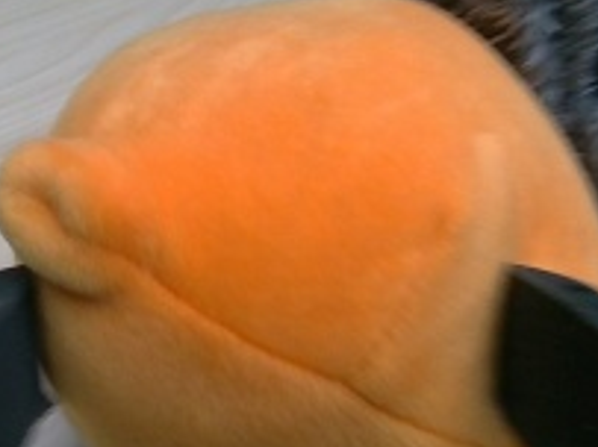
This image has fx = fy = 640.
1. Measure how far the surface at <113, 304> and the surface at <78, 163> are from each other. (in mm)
19 millimeters.
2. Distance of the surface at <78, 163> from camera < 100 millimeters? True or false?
True.
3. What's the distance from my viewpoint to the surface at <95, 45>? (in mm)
309 millimeters.
